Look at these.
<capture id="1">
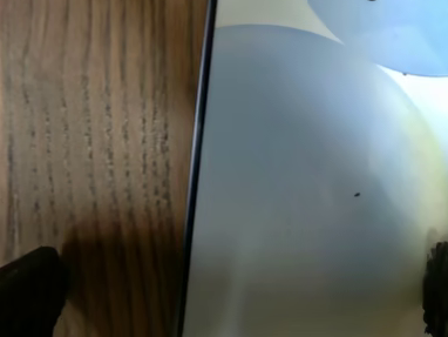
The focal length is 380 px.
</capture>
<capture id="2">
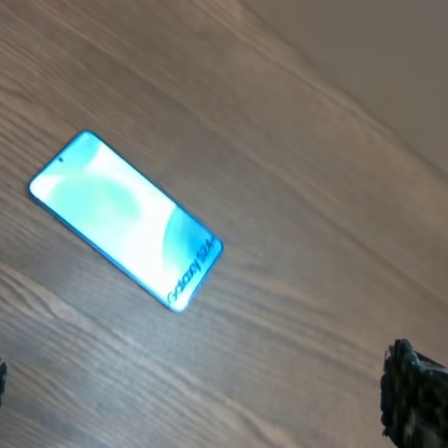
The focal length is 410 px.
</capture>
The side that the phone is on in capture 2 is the left.
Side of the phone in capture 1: right.
